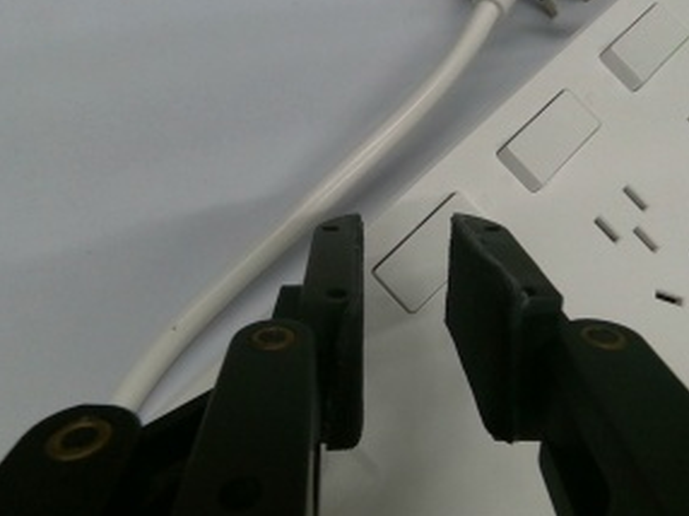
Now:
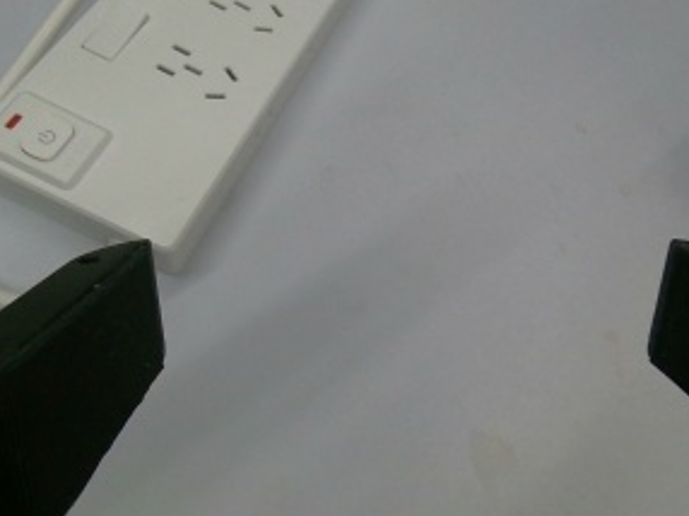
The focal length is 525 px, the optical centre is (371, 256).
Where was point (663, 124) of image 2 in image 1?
out of view
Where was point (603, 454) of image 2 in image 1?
out of view
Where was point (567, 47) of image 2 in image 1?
out of view
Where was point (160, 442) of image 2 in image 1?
out of view
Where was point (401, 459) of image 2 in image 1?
out of view
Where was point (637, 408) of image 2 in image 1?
out of view
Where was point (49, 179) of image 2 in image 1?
out of view
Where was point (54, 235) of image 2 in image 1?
out of view
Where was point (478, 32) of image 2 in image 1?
out of view
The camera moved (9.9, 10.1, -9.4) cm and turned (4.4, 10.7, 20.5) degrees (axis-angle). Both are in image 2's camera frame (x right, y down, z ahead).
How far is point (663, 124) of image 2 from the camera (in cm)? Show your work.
In image 1: out of view, so can't triangulate
Estimated depth ≈ 31.9 cm
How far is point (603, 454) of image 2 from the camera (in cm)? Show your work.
In image 1: out of view, so can't triangulate
Estimated depth ≈ 22.9 cm
